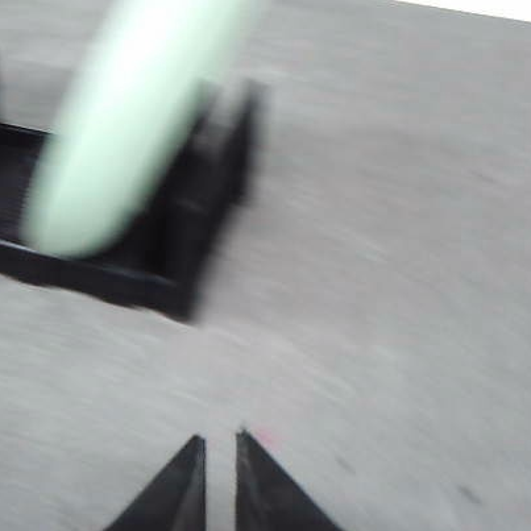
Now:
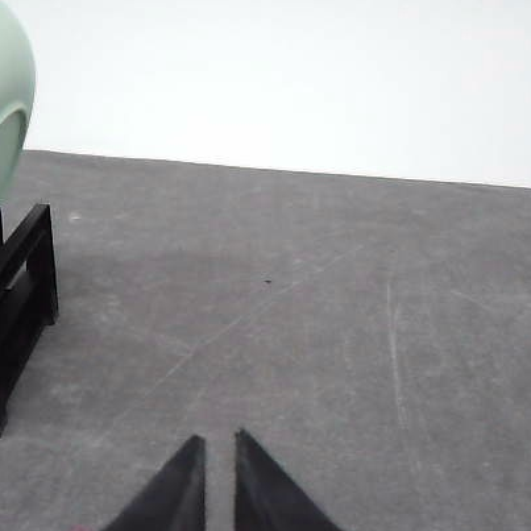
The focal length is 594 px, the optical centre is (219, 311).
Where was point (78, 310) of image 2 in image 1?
[270, 192]
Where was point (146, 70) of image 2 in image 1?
out of view
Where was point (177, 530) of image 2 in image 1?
on the gripper
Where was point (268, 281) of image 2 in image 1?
[480, 176]
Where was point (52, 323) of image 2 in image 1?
[242, 205]
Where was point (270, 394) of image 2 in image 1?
[463, 319]
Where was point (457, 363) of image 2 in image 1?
out of view
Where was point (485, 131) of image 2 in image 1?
out of view
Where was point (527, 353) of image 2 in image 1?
out of view
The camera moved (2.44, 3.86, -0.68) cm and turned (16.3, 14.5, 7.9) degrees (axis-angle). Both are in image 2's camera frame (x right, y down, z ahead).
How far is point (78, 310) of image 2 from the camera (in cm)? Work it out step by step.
Same point in image 1: (270, 192)
Lens distortion: small
Corrected for the turn = (270, 192) rotated by (-16.3, -14.5, -7.9) degrees = (113, 367)
Disparity in y = 367 - 310 = 57 px
Pixels from centre = 367 - 311 = 56 px
Depth = (focal length * move down - pixels from centre * move ahead) / disparity = (594 * 3.86 - 56 * (-0.68)) / 57 = (2292.84 - (-38.08)) / 57 = 2330.92 / 57 = 40.9 cm
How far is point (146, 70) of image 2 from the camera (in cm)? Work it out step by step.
Same point in image 1: out of view, so can't triangulate
Depth ≈ 65.4 cm
